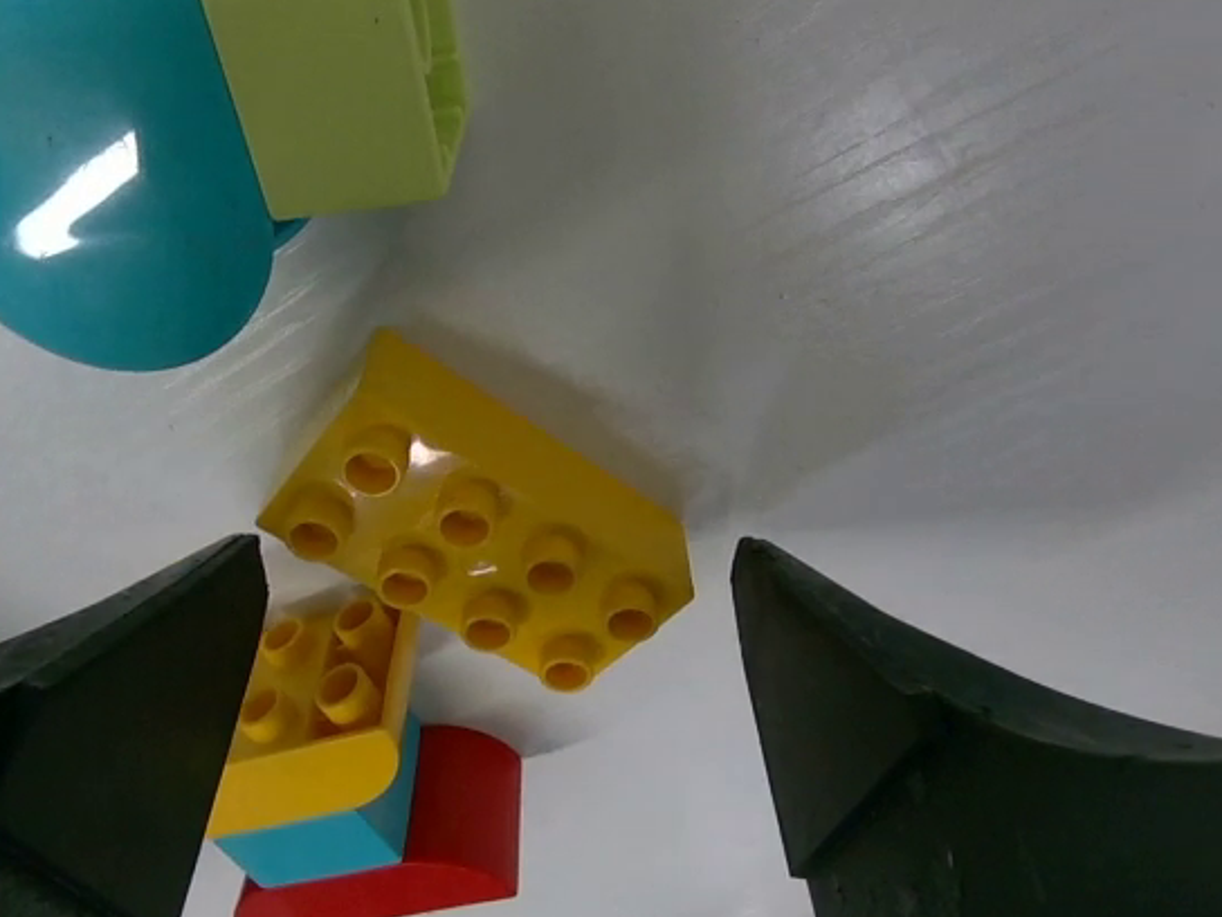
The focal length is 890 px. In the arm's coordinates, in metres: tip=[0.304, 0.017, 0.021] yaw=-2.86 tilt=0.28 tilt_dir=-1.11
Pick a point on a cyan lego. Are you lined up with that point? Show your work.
Cyan lego: at (362, 839)
Spot straight below the gripper: (494, 558)
Offset right in the picture: about -0.024 m
Offset up in the picture: about -0.053 m
Picture right, in the arm's axes = (cos(yaw), sin(yaw)) = (cos(-2.86), sin(-2.86)) = (-0.961, -0.278)
Picture up, in the arm's axes = (-sin(yaw), cos(yaw)) = (0.278, -0.961)
Move = offset right * picture right + offset up * picture up = -0.024 * (-0.961, -0.278) + (-0.053) * (0.278, -0.961) = (0.008, 0.058) m
Target = tip + move = (0.304, 0.017) + (0.008, 0.058) = (0.312, 0.075) m
Length of the move = sqrt(0.008^2 + 0.058^2) = 0.059 m
Lined up (within 0.02 m)? 0.059 >= 0.02, so no
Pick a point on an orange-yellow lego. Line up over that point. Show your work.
Orange-yellow lego: at (432, 495)
Spot straight below the gripper: (494, 558)
Offset right in the picture: about -0.008 m
Offset up in the picture: about 0.020 m
Picture right, in the arm's axes = (cos(yaw), sin(yaw)) = (cos(-2.86), sin(-2.86)) = (-0.961, -0.278)
Picture up, in the arm's axes = (-sin(yaw), cos(yaw)) = (0.278, -0.961)
Move = offset right * picture right + offset up * picture up = -0.008 * (-0.961, -0.278) + 0.020 * (0.278, -0.961) = (0.013, -0.017) m
Target = tip + move = (0.304, 0.017) + (0.013, -0.017) = (0.317, 0.000) m
Length of the move = sqrt(0.013^2 + (-0.017)^2) = 0.021 m
Lined up to begin with (within 0.02 m)? 0.021 >= 0.02, so no
